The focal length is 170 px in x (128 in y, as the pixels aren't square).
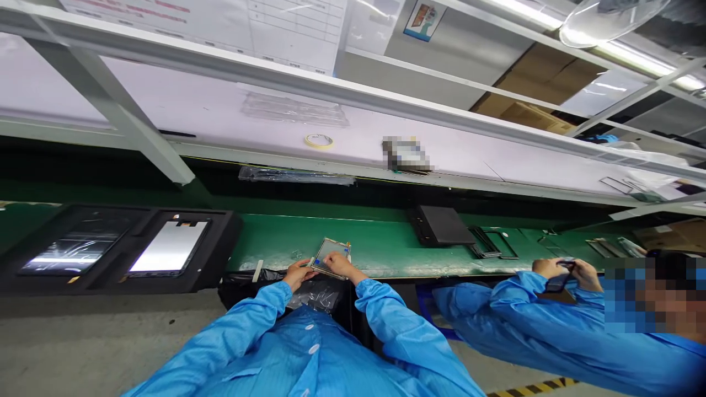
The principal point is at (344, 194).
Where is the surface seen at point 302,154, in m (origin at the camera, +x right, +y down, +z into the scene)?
(-0.120, -0.152, 0.488)

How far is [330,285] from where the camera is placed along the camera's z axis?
95.7cm

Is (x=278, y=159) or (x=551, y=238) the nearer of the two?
(x=278, y=159)

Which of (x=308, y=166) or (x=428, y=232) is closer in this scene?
(x=308, y=166)

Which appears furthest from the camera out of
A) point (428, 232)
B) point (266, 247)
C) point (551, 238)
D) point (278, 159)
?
point (551, 238)

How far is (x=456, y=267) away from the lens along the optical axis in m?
0.855

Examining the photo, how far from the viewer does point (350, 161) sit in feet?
1.675

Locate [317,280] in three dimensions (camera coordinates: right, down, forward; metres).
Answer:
(-0.154, 0.642, 0.967)

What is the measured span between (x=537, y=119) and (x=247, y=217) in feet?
8.111

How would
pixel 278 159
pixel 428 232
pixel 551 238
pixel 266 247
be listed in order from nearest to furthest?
pixel 278 159 < pixel 266 247 < pixel 428 232 < pixel 551 238

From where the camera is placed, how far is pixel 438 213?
2.971ft

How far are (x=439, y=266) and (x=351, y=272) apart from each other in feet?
1.904

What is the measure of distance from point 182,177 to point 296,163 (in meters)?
0.327

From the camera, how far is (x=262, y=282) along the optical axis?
634 millimetres

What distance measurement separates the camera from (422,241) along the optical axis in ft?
2.959

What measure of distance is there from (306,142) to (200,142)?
26.4cm

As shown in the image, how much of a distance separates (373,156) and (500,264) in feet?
3.589

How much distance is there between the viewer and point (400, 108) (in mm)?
261

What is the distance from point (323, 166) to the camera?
49.2cm

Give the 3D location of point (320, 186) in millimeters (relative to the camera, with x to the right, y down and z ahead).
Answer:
(-147, -69, 1023)

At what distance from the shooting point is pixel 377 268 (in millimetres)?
746

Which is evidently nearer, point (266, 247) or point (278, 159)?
point (278, 159)

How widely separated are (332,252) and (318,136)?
1.708 feet
